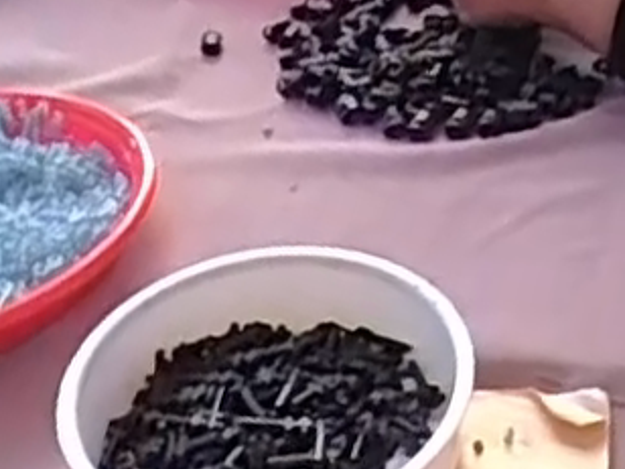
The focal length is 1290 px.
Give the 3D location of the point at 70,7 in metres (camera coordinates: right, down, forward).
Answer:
(-0.189, -0.177, 1.011)

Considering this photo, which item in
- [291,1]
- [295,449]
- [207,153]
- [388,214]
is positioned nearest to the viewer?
[295,449]

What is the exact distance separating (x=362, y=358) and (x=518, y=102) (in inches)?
9.86

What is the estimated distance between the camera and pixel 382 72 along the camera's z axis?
790mm

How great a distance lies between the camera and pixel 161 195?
0.686 m

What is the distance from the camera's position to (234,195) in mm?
707

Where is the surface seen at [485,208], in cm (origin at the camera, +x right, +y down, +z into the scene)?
(9.3, -1.4, 68.7)

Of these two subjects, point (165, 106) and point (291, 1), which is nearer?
point (165, 106)

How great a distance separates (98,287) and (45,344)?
3.6cm

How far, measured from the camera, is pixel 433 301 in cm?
54.7

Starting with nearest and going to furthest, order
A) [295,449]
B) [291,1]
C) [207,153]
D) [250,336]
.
1. [295,449]
2. [250,336]
3. [207,153]
4. [291,1]

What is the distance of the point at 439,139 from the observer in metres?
0.742

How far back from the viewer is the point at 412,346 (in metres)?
0.569

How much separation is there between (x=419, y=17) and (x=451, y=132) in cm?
15.6

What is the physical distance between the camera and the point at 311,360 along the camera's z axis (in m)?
0.566

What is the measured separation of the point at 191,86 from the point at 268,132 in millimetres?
79

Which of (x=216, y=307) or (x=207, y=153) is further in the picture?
(x=207, y=153)

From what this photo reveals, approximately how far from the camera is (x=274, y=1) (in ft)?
3.063

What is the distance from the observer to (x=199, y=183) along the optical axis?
0.722 m

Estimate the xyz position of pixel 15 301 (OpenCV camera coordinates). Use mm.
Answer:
(-137, 31, 600)

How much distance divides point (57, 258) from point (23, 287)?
0.073 feet

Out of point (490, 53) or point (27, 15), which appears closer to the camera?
point (490, 53)

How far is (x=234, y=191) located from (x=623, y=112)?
0.232 metres
